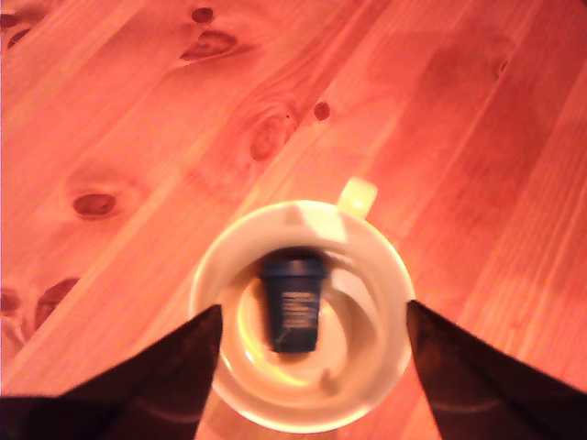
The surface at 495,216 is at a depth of 253 mm.
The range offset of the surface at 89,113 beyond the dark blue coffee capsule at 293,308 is 66 mm.
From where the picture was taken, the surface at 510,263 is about 244 mm away.
